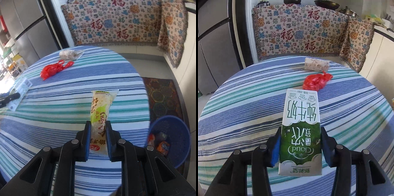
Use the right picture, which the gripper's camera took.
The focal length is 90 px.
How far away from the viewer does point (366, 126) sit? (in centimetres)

17.3

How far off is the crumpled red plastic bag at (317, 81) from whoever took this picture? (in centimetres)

22.8

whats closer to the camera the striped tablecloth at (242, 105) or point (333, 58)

striped tablecloth at (242, 105)

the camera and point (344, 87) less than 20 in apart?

Yes.

